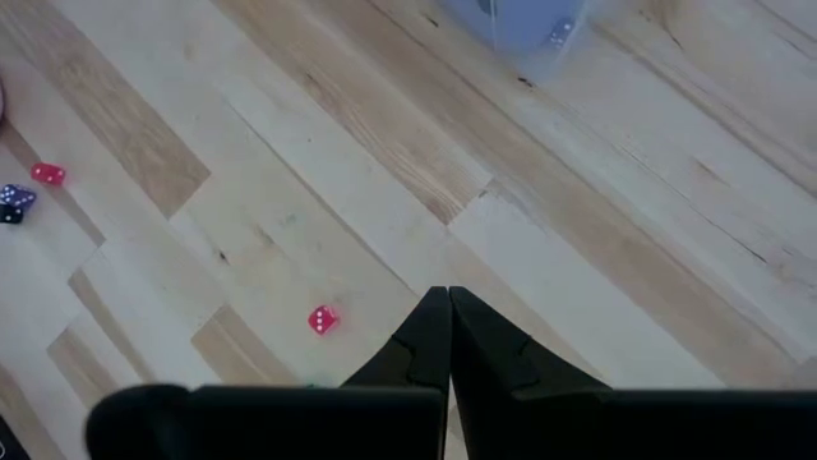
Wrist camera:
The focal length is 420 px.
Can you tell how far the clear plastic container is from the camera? about 26.9 centimetres
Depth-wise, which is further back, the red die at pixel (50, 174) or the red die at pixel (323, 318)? the red die at pixel (50, 174)
